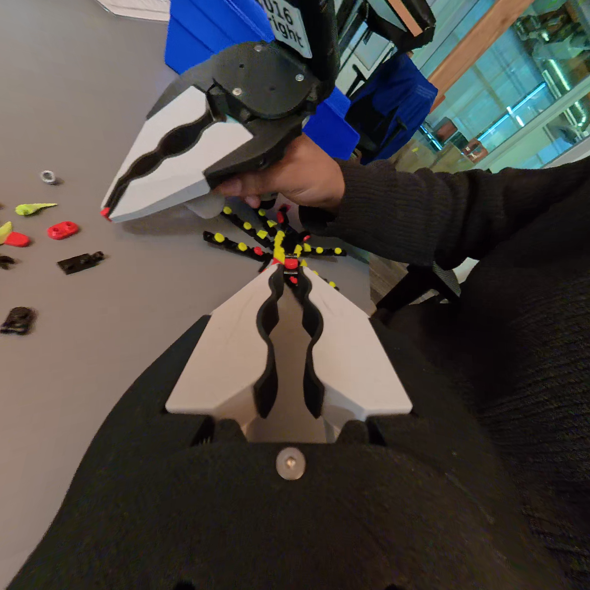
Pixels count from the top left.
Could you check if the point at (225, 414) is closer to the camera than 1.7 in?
No.
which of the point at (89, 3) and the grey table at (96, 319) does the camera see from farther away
point at (89, 3)
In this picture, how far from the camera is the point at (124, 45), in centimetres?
30
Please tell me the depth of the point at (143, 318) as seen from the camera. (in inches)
6
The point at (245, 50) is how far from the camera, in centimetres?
17
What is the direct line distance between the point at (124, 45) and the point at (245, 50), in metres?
0.25
